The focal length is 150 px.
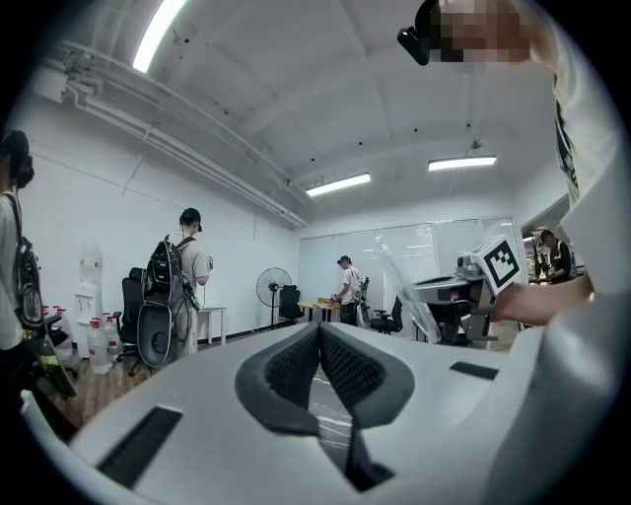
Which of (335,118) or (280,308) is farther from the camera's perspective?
(280,308)

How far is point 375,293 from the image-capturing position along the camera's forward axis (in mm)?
2930

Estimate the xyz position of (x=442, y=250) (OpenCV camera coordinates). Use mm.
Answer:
(2513, -37, 2435)

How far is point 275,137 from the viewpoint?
7.826 feet

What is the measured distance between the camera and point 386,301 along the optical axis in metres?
2.784

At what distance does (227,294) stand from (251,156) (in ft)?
8.959

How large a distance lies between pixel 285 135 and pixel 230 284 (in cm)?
297.1

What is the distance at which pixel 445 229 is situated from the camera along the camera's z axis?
2.458 meters

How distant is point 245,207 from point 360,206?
2.608 m

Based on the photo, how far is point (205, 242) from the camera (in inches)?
85.07

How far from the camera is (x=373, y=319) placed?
2556 millimetres

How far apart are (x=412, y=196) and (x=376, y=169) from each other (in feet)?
3.369

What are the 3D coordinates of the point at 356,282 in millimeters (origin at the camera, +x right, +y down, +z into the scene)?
(694, 522, 2448)

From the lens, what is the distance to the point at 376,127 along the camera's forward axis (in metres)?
2.054

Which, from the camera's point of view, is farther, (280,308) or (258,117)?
(280,308)

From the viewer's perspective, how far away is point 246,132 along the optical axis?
2.209 m

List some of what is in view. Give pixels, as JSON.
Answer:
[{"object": "tilted container", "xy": [409, 296]}]

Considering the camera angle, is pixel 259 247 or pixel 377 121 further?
pixel 259 247
